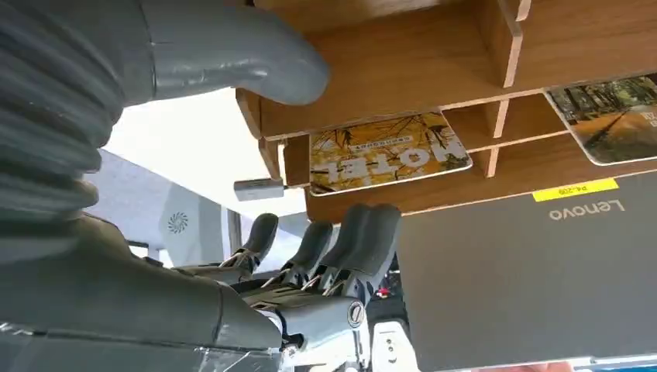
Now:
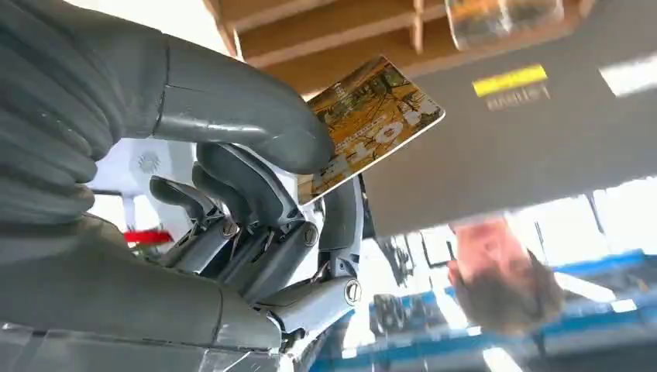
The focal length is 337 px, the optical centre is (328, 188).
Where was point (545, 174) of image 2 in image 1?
[632, 309]
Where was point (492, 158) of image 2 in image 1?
[558, 280]
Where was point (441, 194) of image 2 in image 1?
[496, 319]
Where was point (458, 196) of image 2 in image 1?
[518, 324]
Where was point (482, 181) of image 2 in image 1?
[547, 308]
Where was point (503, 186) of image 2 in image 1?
[576, 318]
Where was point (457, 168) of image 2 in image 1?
[515, 288]
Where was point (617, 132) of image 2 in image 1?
out of view
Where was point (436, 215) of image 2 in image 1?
[491, 346]
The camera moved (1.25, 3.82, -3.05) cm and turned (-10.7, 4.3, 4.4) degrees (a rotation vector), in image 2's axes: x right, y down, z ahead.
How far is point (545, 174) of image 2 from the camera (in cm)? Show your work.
Same point in image 1: (632, 309)
Lens distortion: small
Without the rotation = (632, 309) rotated by (10.7, -4.3, -4.4) degrees = (584, 217)
Shift in y = 217 - 174 = 43 px
Pixels from centre = 217 - 188 = 29 px
Depth = (focal length * move down - pixels from centre * move ahead) / shift = (337 * 3.82 - 29 * (-3.05)) / 43 = (1287.34 - (-88.45)) / 43 = 1375.79 / 43 = 32.0 cm
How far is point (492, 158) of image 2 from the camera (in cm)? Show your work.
Same point in image 1: (558, 280)
Lens distortion: small
Without the rotation = (558, 280) rotated by (10.7, -4.3, -4.4) degrees = (521, 197)
Shift in y = 197 - 158 = 39 px
Pixels from centre = 197 - 188 = 9 px
Depth = (focal length * move down - pixels from centre * move ahead) / shift = (337 * 3.82 - 9 * (-3.05)) / 39 = (1287.34 - (-27.45)) / 39 = 1314.79 / 39 = 33.7 cm
